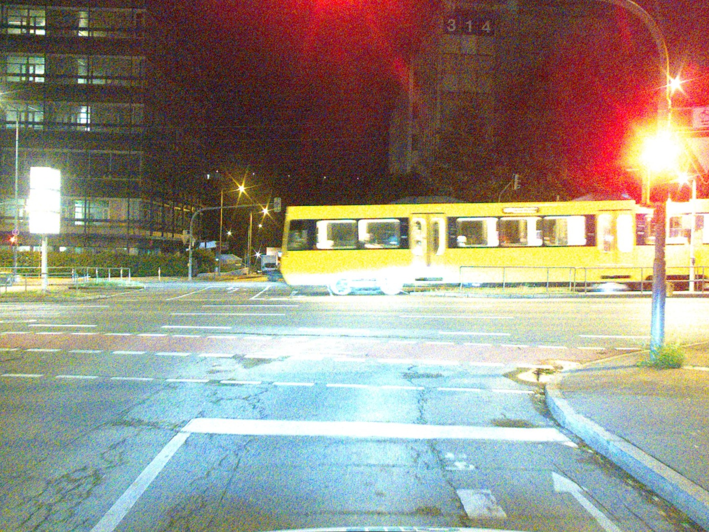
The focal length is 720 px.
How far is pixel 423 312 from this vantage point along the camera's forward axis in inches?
793

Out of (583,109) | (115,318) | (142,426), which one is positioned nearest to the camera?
(142,426)

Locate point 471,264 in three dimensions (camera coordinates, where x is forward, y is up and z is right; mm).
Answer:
(27948, 71, 4580)

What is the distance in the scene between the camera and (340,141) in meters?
32.9

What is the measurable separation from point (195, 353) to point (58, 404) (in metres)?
4.07

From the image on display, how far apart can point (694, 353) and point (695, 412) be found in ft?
17.9

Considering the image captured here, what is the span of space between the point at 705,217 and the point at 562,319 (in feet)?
38.9

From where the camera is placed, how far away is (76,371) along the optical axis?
9742mm

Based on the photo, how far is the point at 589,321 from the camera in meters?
17.9

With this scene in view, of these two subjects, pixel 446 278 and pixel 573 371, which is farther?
pixel 446 278

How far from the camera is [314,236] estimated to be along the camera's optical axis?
3094 cm

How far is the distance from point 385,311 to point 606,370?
10661 mm

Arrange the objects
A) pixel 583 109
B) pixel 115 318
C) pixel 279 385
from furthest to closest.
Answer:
pixel 583 109
pixel 115 318
pixel 279 385

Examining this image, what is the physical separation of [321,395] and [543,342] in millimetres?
7059

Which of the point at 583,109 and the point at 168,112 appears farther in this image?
the point at 168,112

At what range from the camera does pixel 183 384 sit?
882cm

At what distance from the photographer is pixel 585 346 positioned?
44.0 feet

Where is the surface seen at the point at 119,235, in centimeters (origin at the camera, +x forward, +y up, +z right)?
(6135, 251, -2006)

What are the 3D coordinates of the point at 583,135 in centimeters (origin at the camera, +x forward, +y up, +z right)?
(5402, 941, 1740)

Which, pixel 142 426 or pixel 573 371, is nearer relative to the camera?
pixel 142 426

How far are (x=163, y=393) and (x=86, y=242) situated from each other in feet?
185

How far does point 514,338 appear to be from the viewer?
14461mm

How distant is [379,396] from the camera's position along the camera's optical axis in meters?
8.22
